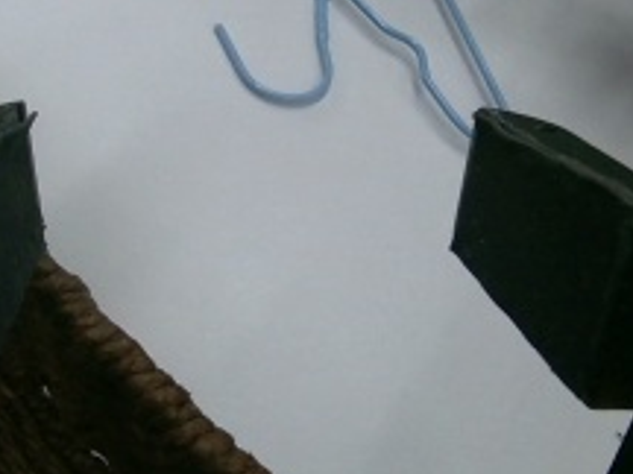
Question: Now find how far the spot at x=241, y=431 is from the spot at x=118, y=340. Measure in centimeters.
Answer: Roughly 13.0 centimeters.

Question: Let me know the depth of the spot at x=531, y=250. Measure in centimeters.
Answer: Roughly 10.1 centimeters.

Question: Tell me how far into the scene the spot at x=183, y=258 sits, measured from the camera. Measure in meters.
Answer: Roughly 0.249 meters.

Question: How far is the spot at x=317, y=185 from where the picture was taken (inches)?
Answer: Roughly 11.3 inches.

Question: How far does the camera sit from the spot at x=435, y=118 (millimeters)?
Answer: Roughly 332 millimeters.

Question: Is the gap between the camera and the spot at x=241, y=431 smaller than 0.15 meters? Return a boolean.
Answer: False

